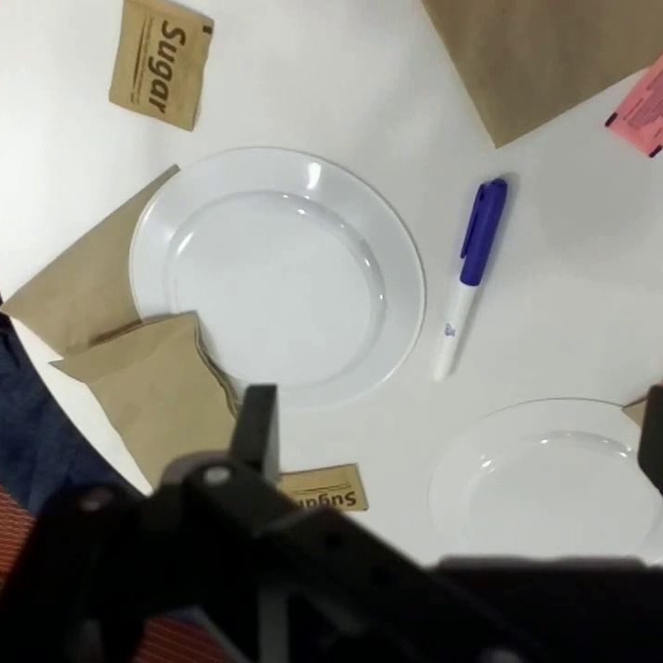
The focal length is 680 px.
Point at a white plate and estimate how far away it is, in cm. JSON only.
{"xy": [271, 247], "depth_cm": 41.4}
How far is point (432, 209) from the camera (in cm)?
39.1
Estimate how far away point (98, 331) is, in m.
0.465
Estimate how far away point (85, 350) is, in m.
0.474
